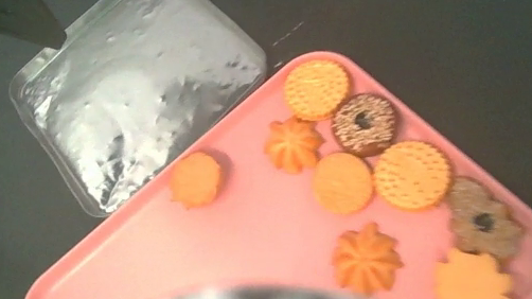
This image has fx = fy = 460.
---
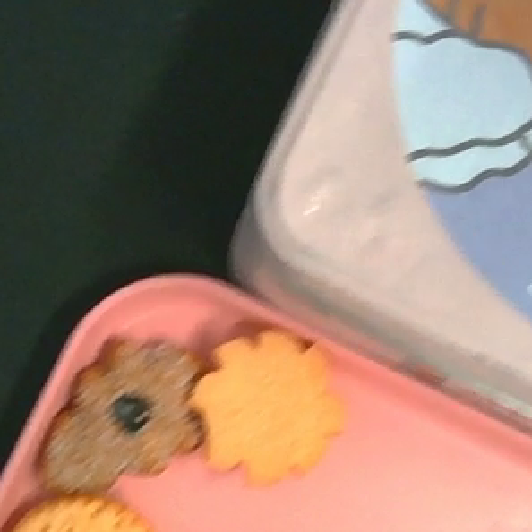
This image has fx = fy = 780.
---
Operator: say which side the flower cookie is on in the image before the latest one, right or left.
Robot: Right
